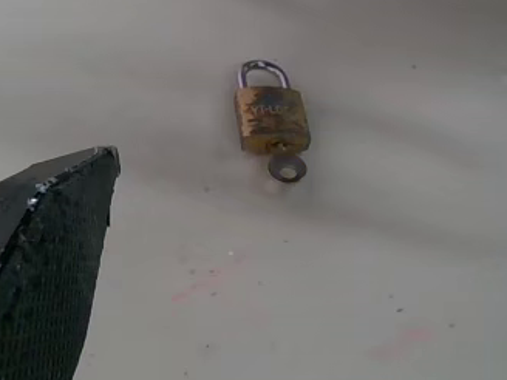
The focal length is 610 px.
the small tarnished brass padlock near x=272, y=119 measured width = 22 mm
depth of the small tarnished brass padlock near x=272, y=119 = 198 mm
